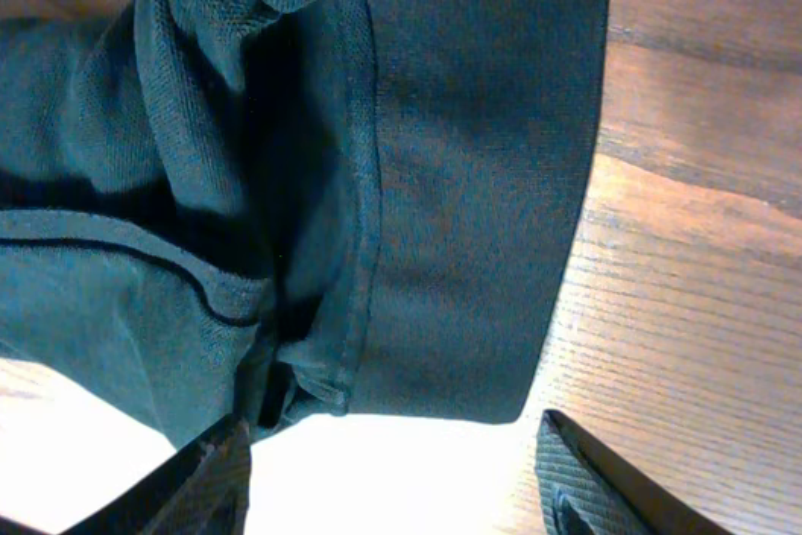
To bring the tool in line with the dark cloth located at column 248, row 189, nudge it left.
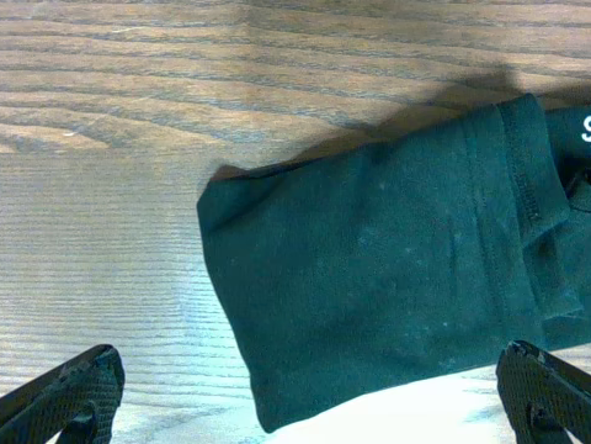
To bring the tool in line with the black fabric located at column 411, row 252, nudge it right.
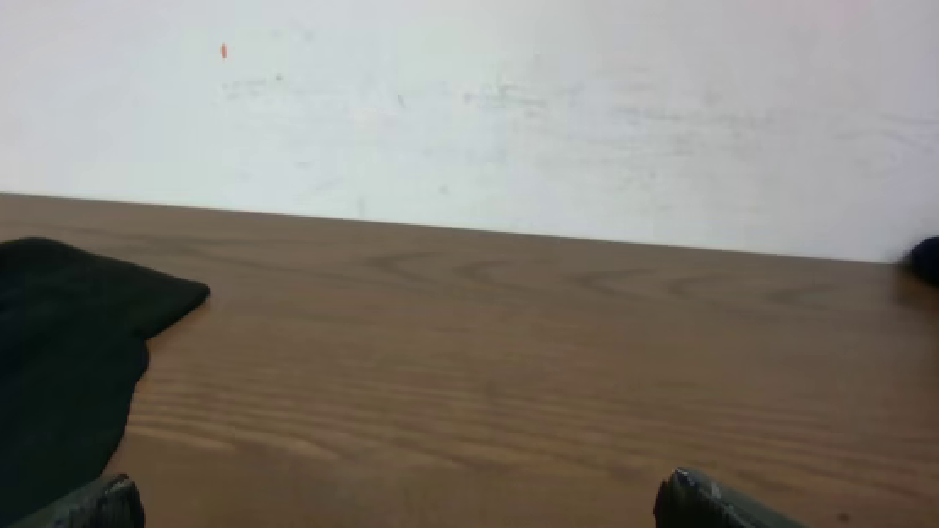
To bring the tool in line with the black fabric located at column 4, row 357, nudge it left.
